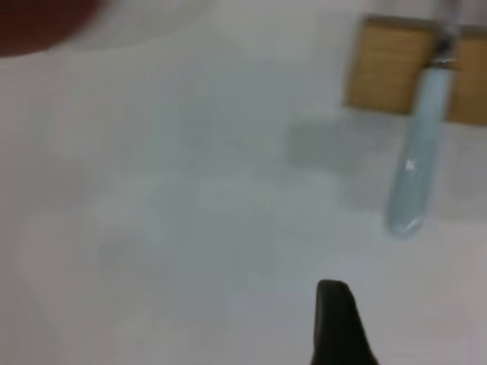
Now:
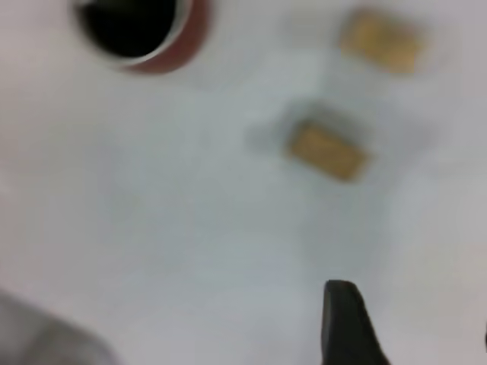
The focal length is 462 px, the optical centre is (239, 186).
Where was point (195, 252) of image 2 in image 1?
[255, 302]
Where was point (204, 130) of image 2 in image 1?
[196, 107]
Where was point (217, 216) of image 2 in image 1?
[269, 242]
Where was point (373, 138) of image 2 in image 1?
out of view
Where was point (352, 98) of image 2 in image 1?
out of view
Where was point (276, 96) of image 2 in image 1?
out of view
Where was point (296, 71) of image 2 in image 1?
out of view
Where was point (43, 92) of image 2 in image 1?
out of view
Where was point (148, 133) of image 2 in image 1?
[115, 140]
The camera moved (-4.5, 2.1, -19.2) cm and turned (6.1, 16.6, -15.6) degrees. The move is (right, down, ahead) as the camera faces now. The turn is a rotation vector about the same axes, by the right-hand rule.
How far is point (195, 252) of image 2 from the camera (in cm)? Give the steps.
Same point in image 1: (255, 302)
Lens distortion: small
Corrected for the turn = (255, 302) rotated by (-6.1, -16.6, 15.6) degrees = (76, 343)
Parallax in x = 76 - 195 = -119 px
Pixels from centre = 76 - 239 = -163 px
Depth = (focal length * move right - pixels from centre * move ahead) / parallax = (462 * (-4.5) - (-163) * (-19.2)) / (-119) = (-2079 - 3129.6) / (-119) = -5208.6 / (-119) = 43.8 cm
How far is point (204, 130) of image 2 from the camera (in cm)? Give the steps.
Same point in image 1: (196, 107)
Lens distortion: small
Corrected for the turn = (196, 107) rotated by (-6.1, -16.6, 15.6) degrees = (75, 125)
Parallax in x = 75 - 204 = -129 px
Pixels from centre = 75 - 239 = -164 px
Depth = (focal length * move right - pixels from centre * move ahead) / parallax = (462 * (-4.5) - (-164) * (-19.2)) / (-129) = (-2079 - 3148.8) / (-129) = -5227.8 / (-129) = 40.5 cm
